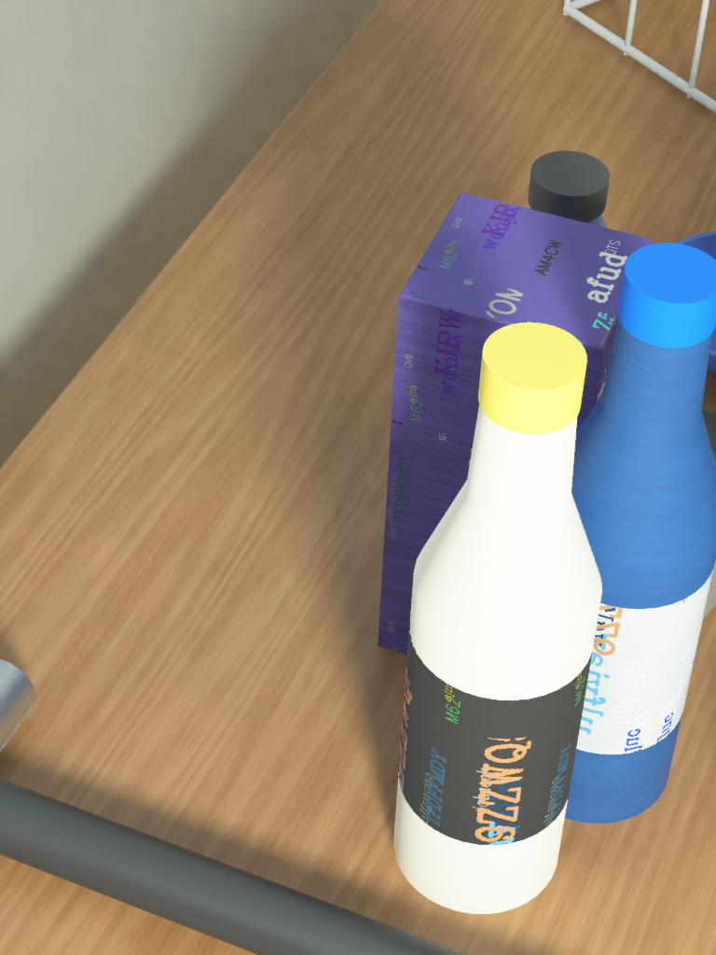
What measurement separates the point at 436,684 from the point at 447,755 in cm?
3.1

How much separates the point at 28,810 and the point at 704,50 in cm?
63.9

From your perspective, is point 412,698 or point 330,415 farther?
point 330,415

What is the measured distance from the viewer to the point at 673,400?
0.64m

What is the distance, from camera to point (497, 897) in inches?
28.43

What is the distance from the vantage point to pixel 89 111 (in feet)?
3.46

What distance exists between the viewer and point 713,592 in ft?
2.72

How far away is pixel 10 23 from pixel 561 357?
1.494 feet

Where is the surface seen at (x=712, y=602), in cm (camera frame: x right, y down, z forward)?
(14.4, 5.1, 83.5)

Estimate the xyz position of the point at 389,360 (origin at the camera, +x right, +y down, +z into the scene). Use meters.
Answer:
(0.014, -0.054, 0.948)

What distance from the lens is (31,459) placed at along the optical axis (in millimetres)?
891

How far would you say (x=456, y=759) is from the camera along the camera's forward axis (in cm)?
67.4

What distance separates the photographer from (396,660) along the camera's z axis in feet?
2.67

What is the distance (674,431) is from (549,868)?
0.18 meters

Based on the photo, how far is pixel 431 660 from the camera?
2.146 feet

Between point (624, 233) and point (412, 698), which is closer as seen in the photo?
point (412, 698)

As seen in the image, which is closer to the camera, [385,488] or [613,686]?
[613,686]

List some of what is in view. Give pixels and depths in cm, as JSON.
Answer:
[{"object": "bottle", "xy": [646, 531], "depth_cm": 66.0}]
